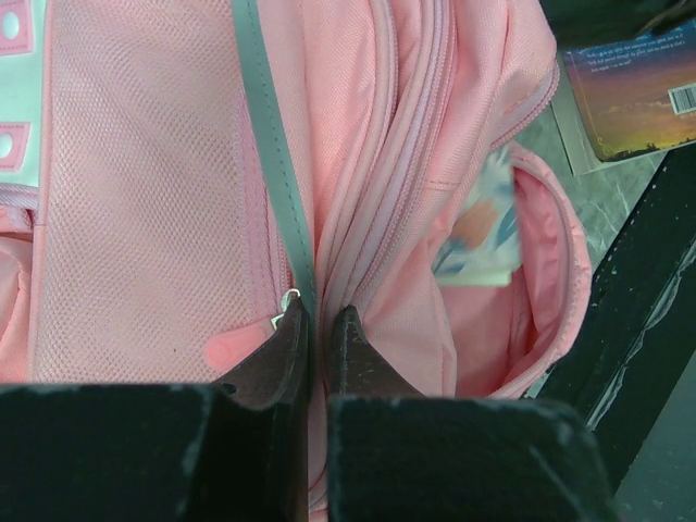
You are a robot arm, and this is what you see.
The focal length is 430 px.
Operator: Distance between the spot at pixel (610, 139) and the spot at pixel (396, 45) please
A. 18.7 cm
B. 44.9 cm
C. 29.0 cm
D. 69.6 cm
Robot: C
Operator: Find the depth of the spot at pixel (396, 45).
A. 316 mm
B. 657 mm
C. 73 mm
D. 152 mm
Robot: D
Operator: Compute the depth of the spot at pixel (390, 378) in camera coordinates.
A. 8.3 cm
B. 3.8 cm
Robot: A
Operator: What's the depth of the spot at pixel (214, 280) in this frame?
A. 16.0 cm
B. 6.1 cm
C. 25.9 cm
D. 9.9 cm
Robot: A
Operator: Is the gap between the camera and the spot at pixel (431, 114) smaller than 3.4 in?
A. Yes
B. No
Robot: B
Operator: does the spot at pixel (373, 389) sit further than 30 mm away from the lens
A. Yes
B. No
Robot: A
